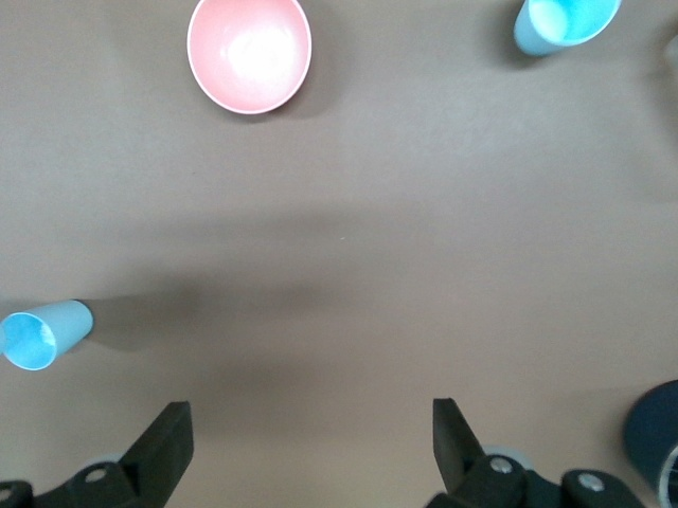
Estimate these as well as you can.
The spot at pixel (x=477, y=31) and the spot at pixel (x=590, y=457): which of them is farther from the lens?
spot at pixel (x=590, y=457)
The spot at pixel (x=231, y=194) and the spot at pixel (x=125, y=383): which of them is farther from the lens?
spot at pixel (x=125, y=383)
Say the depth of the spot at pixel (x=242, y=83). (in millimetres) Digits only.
476
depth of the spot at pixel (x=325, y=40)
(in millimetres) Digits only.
469
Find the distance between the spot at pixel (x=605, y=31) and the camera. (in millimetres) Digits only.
435
